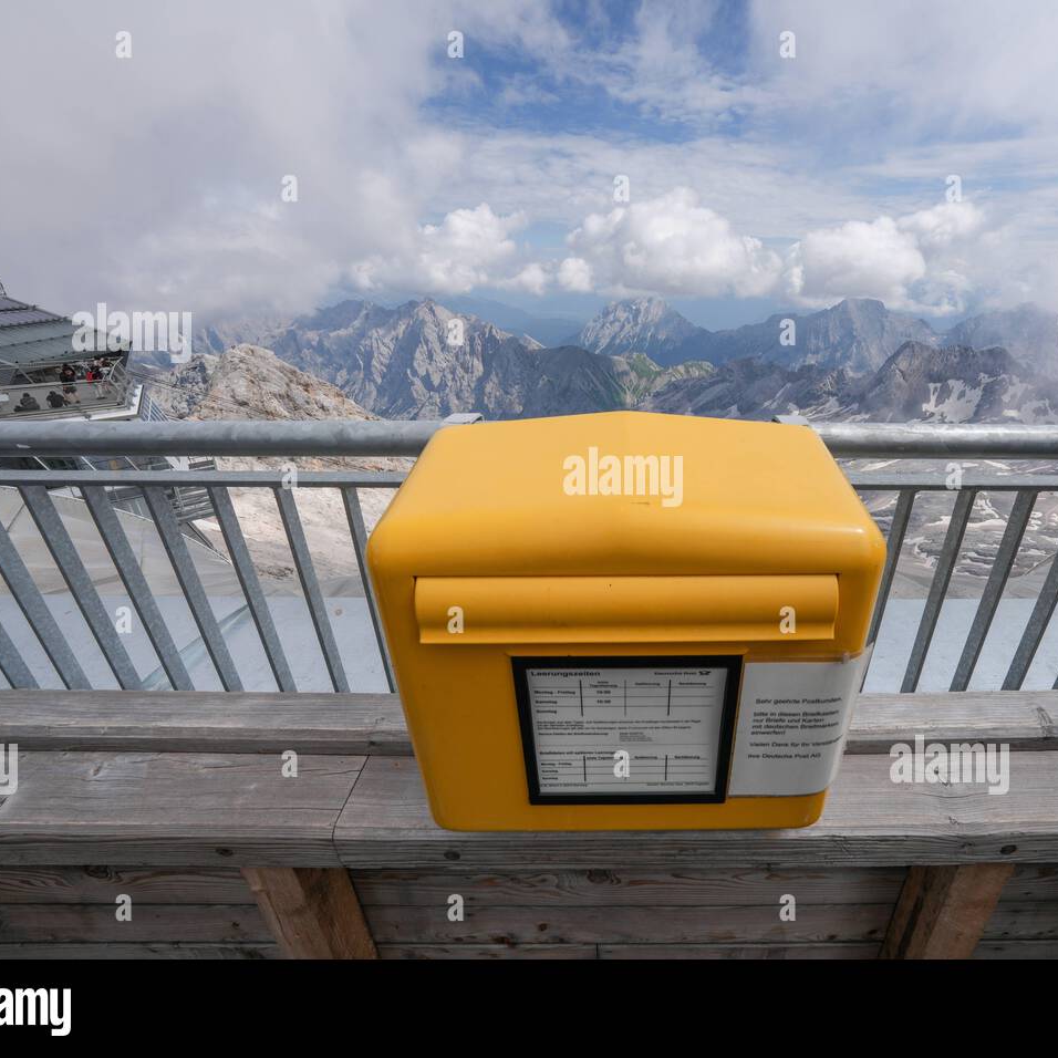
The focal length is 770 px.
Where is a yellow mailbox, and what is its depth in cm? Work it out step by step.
Position in the image: (628, 619)
Edge pixels: (386, 619), (865, 623)
Apparent size = √((865 − 386)² + (623 − 619)²) = 479 px
Actual size ≈ 48.9 cm
Depth = focal length × actual size / apparent size = 770 × 48.9 / 479 = 78.6 cm
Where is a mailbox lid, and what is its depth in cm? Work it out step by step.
Position in the image: (629, 507)
Edge pixels: (387, 511), (858, 502)
Apparent size = √((858 − 387)² + (511 − 502)²) = 471 px
Actual size ≈ 45.1 cm
Depth = focal length × actual size / apparent size = 770 × 45.1 / 471 = 73.7 cm
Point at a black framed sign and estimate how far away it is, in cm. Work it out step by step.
Position in the image: (628, 727)
Edge pixels: (521, 727), (732, 727)
Apparent size = 732 − 521 = 211 px
Actual size ≈ 23.1 cm
Depth = focal length × actual size / apparent size = 770 × 23.1 / 211 = 84.3 cm
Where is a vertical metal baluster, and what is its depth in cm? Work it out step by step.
Position in the image: (250, 587)
Edge pixels: (215, 485), (288, 690)
Apparent size = √((288 − 215)² + (690 − 485)²) = 218 px
Actual size ≈ 36.8 cm
Depth = focal length × actual size / apparent size = 770 × 36.8 / 218 = 130.0 cm
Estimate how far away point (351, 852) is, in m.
1.024
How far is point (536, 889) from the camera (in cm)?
117.5
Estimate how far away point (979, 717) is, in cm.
117.6
